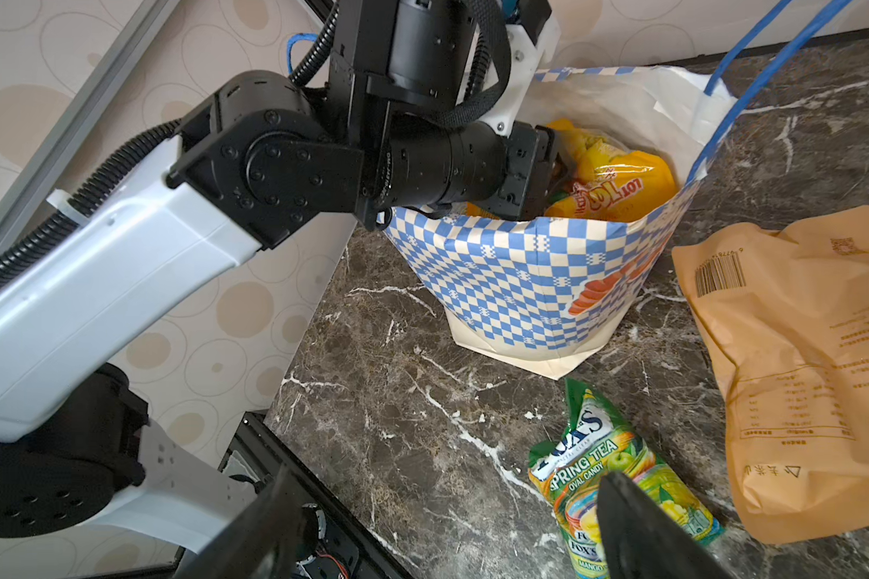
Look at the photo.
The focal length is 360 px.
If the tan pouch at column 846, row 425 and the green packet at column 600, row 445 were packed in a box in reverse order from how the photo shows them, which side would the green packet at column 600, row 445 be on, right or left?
right

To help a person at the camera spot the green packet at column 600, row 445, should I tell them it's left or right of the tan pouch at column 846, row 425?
left

